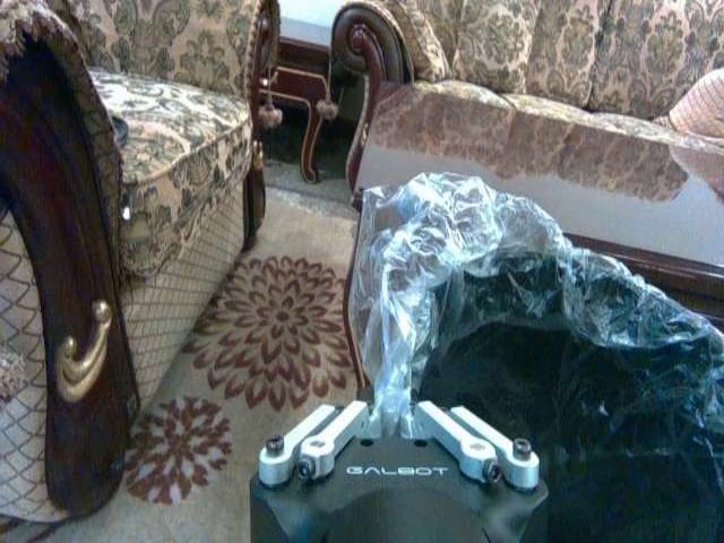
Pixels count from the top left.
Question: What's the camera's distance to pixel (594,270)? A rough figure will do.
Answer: roughly 24 cm

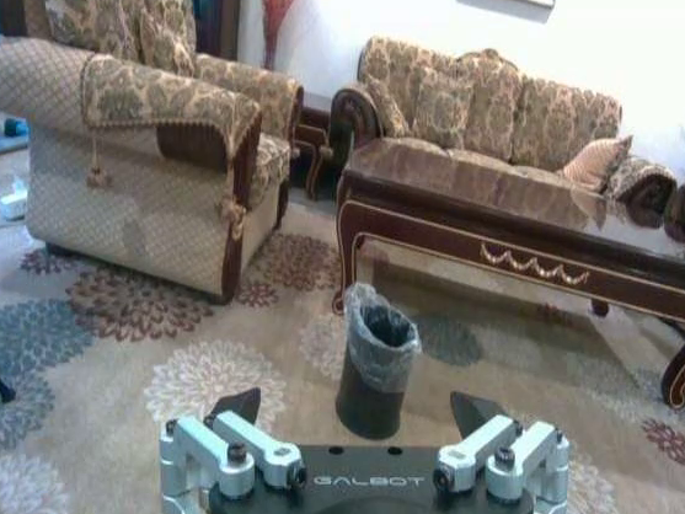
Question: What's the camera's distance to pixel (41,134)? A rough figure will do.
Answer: roughly 161 cm

